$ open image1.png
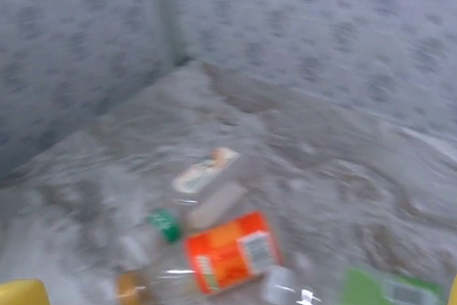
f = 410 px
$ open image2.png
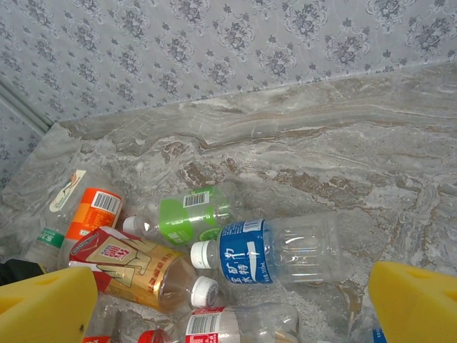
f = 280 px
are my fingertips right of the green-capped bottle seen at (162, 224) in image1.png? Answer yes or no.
yes
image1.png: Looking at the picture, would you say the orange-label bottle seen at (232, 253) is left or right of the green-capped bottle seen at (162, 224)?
right
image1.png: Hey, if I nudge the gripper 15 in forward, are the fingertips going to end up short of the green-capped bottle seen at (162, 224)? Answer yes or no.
no
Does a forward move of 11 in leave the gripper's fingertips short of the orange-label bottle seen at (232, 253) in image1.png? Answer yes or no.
no
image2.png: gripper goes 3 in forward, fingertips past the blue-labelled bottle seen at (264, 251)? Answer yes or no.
no
